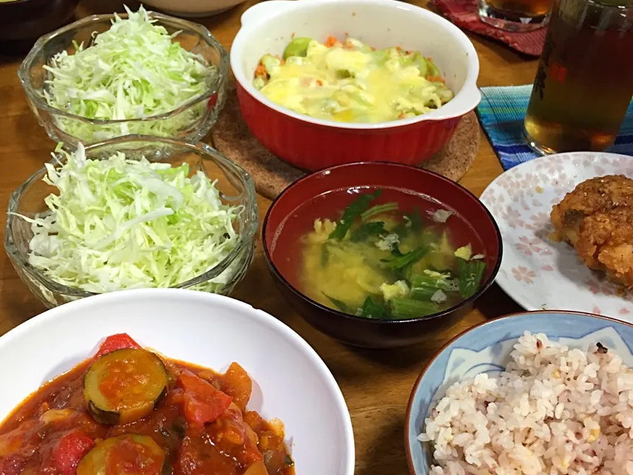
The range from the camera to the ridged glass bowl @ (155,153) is 57 centimetres.
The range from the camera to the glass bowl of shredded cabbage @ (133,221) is 52 centimetres.
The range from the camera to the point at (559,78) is 60 centimetres.
